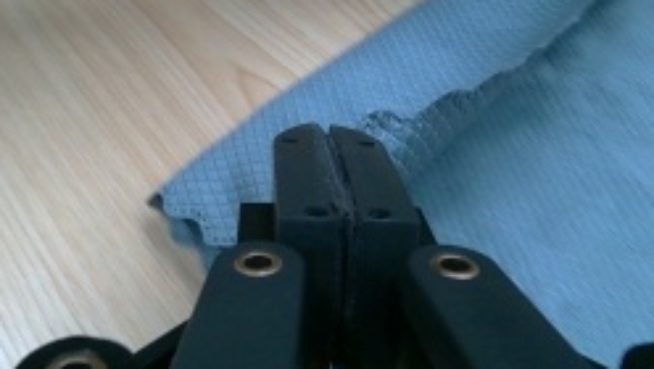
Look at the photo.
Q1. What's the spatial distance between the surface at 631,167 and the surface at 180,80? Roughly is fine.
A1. approx. 14 cm

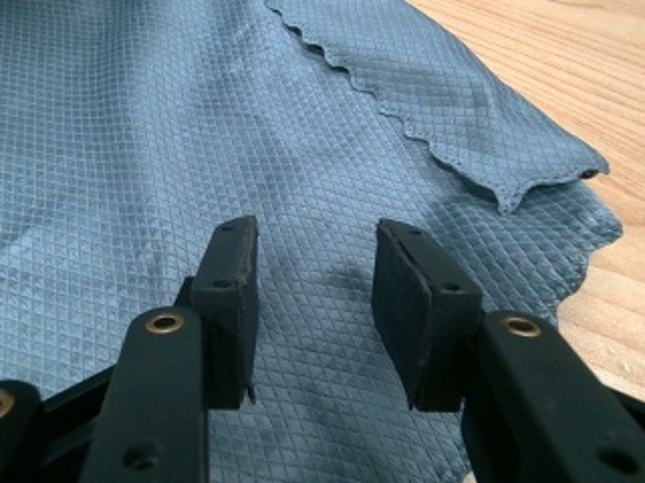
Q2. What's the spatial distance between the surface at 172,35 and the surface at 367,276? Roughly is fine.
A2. approx. 12 cm

